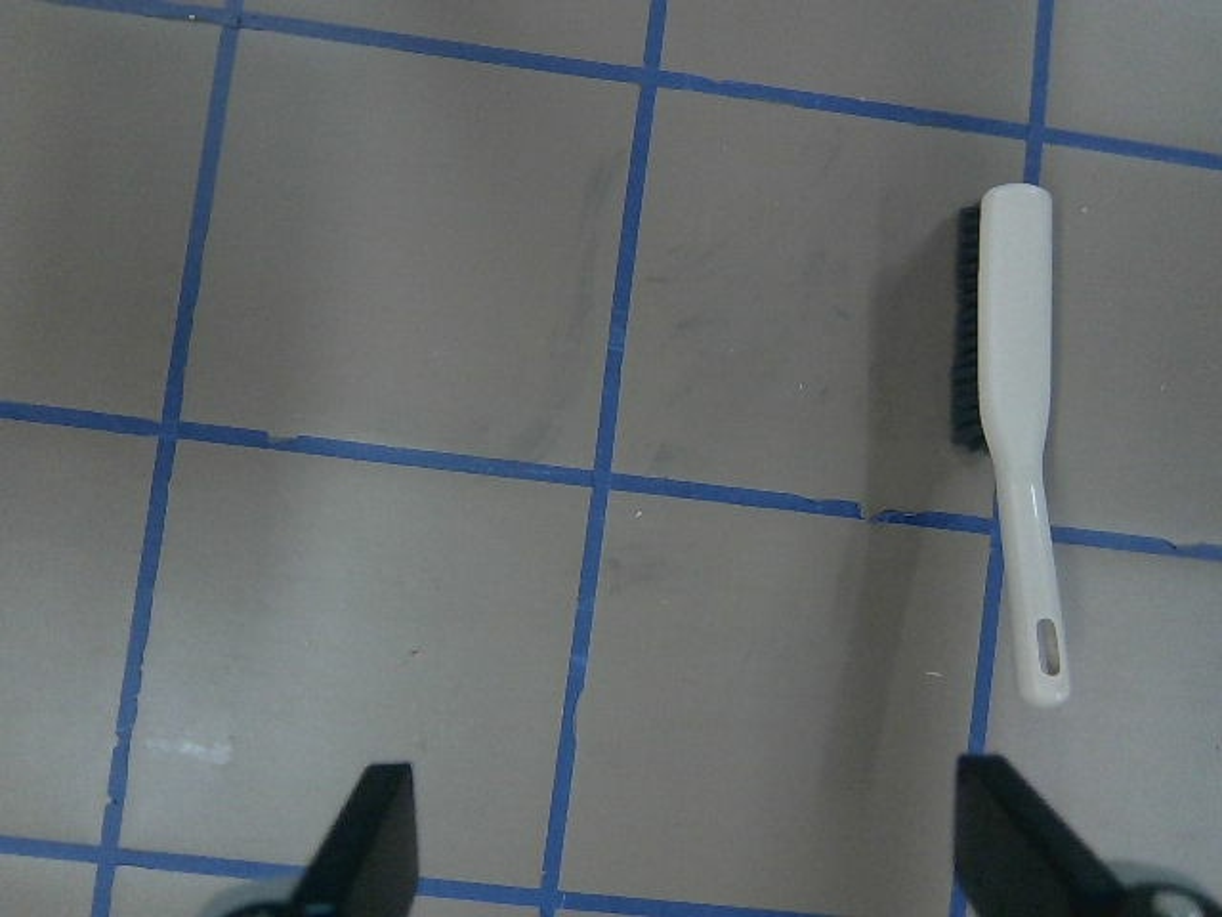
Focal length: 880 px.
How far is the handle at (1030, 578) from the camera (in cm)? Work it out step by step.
Physical size ≈ 12.1 cm
Edges: (1016, 470), (1047, 705)
Apparent size = sqrt((1047 - 1016)^2 + (705 - 470)^2) = 237 px
Distance = focal length * physical size / apparent size = 880 * 12.1 / 237 = 44.9 cm
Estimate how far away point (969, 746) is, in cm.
52.0
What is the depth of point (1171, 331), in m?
0.54
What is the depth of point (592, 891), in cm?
50.3
